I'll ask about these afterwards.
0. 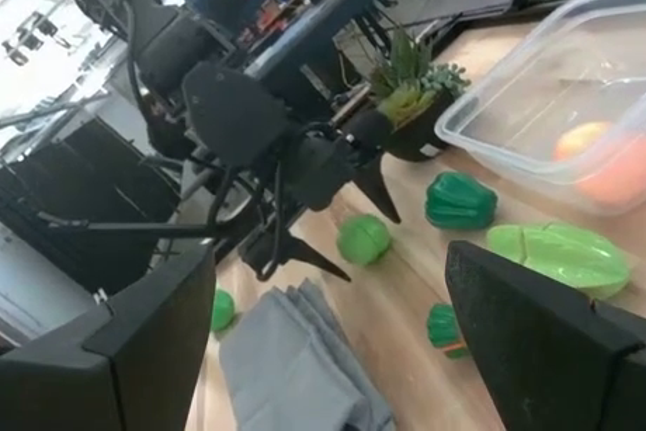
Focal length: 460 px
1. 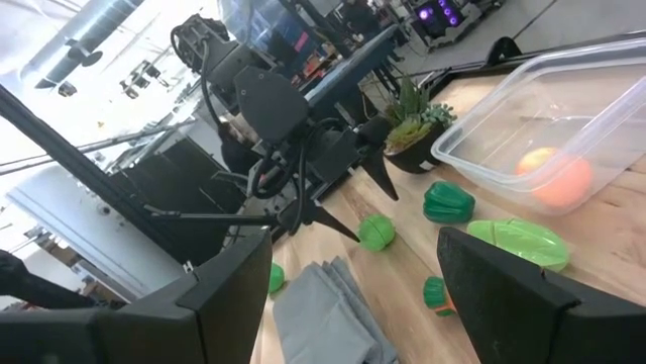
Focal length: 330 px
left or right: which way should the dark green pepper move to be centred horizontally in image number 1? left
